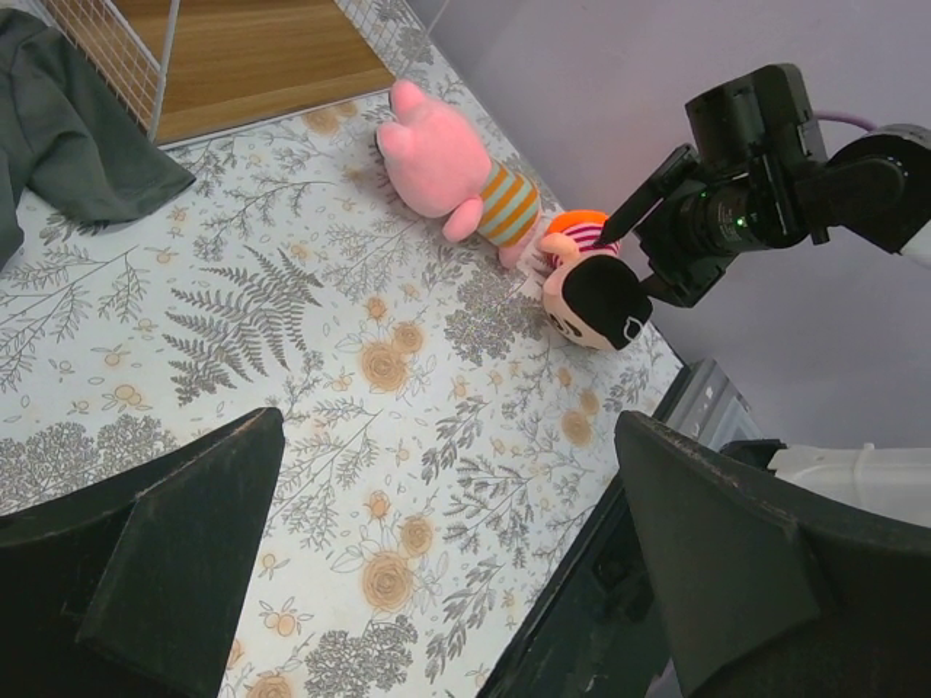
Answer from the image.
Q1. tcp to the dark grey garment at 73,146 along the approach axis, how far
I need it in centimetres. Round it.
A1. 27

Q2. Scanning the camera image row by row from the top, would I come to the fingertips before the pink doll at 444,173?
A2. No.

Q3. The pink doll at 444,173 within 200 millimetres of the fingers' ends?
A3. No.

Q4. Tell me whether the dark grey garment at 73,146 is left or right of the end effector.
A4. left

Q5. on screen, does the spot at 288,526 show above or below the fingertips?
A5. Below.

